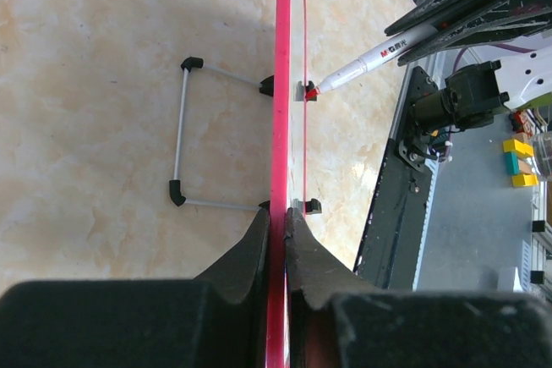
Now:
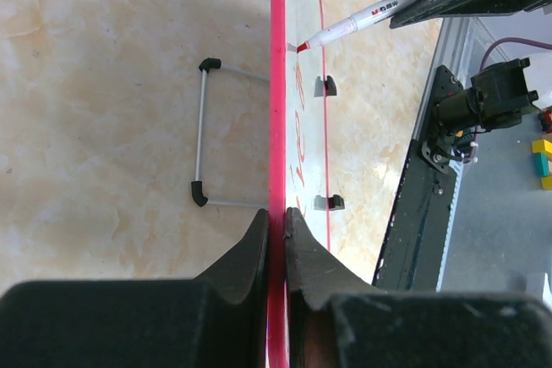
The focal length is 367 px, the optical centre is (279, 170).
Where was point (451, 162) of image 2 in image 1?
[427, 161]
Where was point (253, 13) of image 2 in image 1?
[231, 11]
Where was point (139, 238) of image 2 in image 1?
[115, 238]
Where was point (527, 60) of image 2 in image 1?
[498, 62]
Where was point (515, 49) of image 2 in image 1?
[486, 51]
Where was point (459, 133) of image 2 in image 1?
[434, 132]
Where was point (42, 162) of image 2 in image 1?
[12, 161]
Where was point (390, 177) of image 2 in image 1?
[367, 175]
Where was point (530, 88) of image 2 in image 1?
[501, 89]
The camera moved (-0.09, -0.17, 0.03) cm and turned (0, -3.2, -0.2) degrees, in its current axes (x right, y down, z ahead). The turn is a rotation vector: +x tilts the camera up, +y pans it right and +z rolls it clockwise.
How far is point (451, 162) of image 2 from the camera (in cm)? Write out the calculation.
Same point in image 1: (427, 161)
Lens distortion: small
Corrected for the turn = (427, 161) rotated by (0, 3.2, 0.2) degrees = (451, 161)
Shift in y = 161 - 162 = -1 px, too small to triangulate
Depth ≈ 61.8 cm
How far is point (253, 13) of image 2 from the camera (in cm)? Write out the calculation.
Same point in image 1: (231, 11)
Lens distortion: small
Corrected for the turn = (231, 11) rotated by (0, 3.2, 0.2) degrees = (252, 12)
Shift in x = 252 - 253 = -1 px, too small to triangulate
Depth ≈ 44.3 cm
